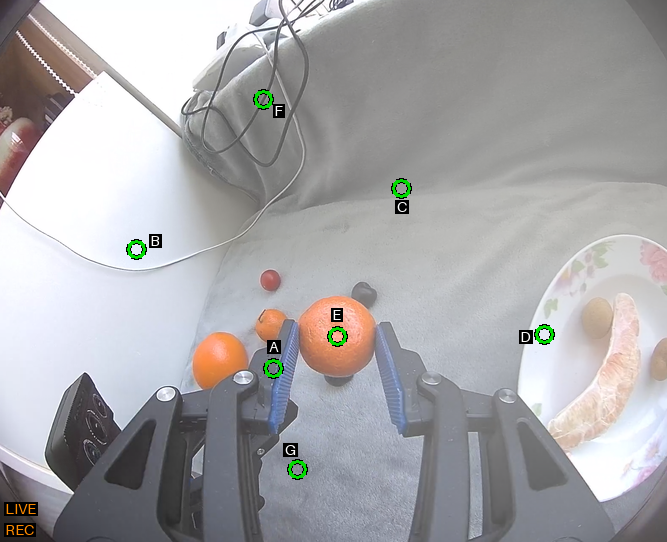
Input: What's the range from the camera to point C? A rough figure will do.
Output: About 290 millimetres.
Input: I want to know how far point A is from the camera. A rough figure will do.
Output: About 87 millimetres.
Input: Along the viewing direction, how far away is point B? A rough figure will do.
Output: About 300 millimetres.
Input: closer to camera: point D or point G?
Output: Point D.
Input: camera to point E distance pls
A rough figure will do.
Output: About 116 millimetres.
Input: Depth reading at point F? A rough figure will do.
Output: About 216 millimetres.
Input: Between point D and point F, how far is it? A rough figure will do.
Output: About 309 millimetres.
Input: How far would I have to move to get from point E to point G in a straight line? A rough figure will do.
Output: About 172 millimetres.
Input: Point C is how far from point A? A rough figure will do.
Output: About 262 millimetres.
